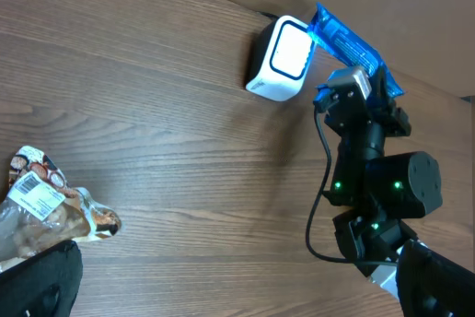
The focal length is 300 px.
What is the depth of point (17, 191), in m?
0.318
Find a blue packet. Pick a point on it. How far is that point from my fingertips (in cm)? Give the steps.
Where the fingertips would meet: pixel (231, 257), depth ≈ 9.5 cm
Blue packet: pixel (331, 35), depth ≈ 44.2 cm
Forward = object depth - fingertip depth = 44.2 - 9.5 = 34.7 cm
Right of the fingertips ≈ 14.5 cm
Down from the fingertips ≈ -20.7 cm
Straight-line distance = √(forward² + right² + down²) = √(34.7² + 14.5² + (-20.7)²) = 42.9 cm
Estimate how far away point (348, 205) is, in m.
0.391
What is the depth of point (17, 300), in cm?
6.5
